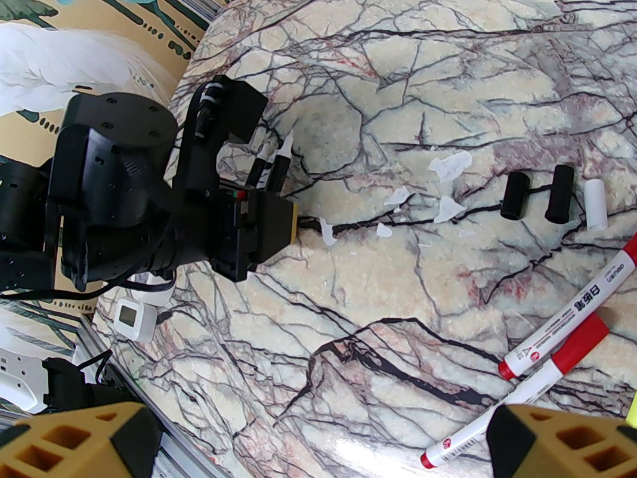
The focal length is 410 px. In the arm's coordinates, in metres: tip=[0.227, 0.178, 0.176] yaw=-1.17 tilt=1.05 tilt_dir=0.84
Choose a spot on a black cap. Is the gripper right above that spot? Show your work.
Black cap: at (518, 182)
Going straight down, the gripper lands at: (497, 377)
Offset right in the image ≈ 0.032 m
Offset up in the image ≈ 0.125 m
Image right, in the arm's axes = (cos(yaw), sin(yaw)) = (cos(-1.17), sin(-1.17)) = (0.390, -0.921)
Image up, in the arm's axes = (-sin(yaw), cos(yaw)) = (0.921, 0.390)
Move = offset right × image right + offset up × image up = 0.032 × (0.390, -0.921) + 0.125 × (0.921, 0.390) = (0.128, 0.019) m
New position = tip + move = (0.227, 0.178) + (0.128, 0.019) = (0.355, 0.197) m
Distance to move = √(0.128² + 0.019²) = 0.129 m
Lined up (within 0.02 m)? 0.129 ≥ 0.02, so no
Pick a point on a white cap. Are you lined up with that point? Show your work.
White cap: at (594, 187)
Going straight down, the gripper lands at: (497, 377)
Offset right in the image ≈ 0.085 m
Offset up in the image ≈ 0.105 m
Image right, in the arm's axes = (cos(yaw), sin(yaw)) = (cos(-1.17), sin(-1.17)) = (0.390, -0.921)
Image up, in the arm's axes = (-sin(yaw), cos(yaw)) = (0.921, 0.390)
Move = offset right × image right + offset up × image up = 0.085 × (0.390, -0.921) + 0.105 × (0.921, 0.390) = (0.130, -0.037) m
New position = tip + move = (0.227, 0.178) + (0.130, -0.037) = (0.357, 0.141) m
Distance to move = √(0.130² + (-0.037)²) = 0.135 m
Lined up (within 0.02 m)? 0.135 ≥ 0.02, so no
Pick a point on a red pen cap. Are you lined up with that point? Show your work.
Red pen cap: at (592, 329)
Going straight down, the gripper lands at: (497, 377)
Offset right in the image ≈ 0.066 m
Offset up in the image ≈ 0.019 m
Image right, in the arm's axes = (cos(yaw), sin(yaw)) = (cos(-1.17), sin(-1.17)) = (0.390, -0.921)
Image up, in the arm's axes = (-sin(yaw), cos(yaw)) = (0.921, 0.390)
Move = offset right × image right + offset up × image up = 0.066 × (0.390, -0.921) + 0.019 × (0.921, 0.390) = (0.043, -0.053) m
New position = tip + move = (0.227, 0.178) + (0.043, -0.053) = (0.270, 0.125) m
Distance to move = √(0.043² + (-0.053)²) = 0.068 m
Lined up (within 0.02 m)? 0.068 ≥ 0.02, so no
